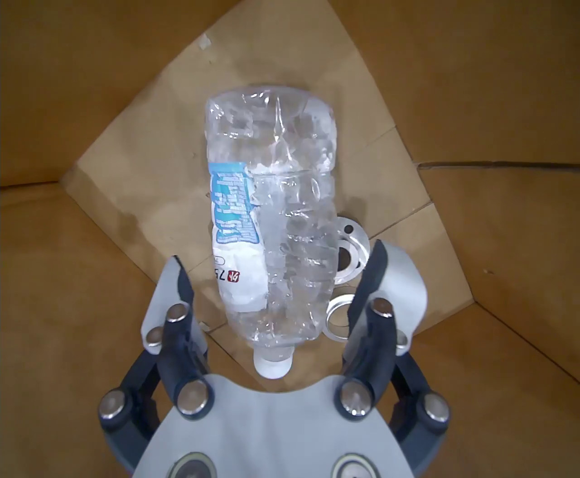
**Question:** how far away is the metal flange near <351, 249> from the camera in this shot
Tell me briefly.
**Answer:** Roughly 17.0 cm from the viewpoint.

**Question:** Report the point-to-point distance between the box floor near <135, 180> and the metal flange near <351, 249>. Tell me briefly.
**Answer:** It's about 17.1 cm.

**Question:** Distance of the box floor near <135, 180> from the lens? Tell me briefly.
**Answer:** It's roughly 15.9 cm from the lens.

**Question:** Estimate how far from the lens the point at <214, 451> is. Tell me briefly.
**Answer:** Roughly 4.8 cm.

**Question:** What distance is the point at <454, 70> from the camera at? Tell me briefly.
**Answer:** Looks like 8.3 cm.

**Question:** hey which is further back, the point at <502, 171> or the point at <390, 467>
Tell me briefly.
**Answer:** I'd go with the point at <502, 171>.

**Question:** Need to know the nearer one: the point at <129, 40> or the point at <428, 110>. Tell me briefly.
**Answer:** Closer: the point at <129, 40>

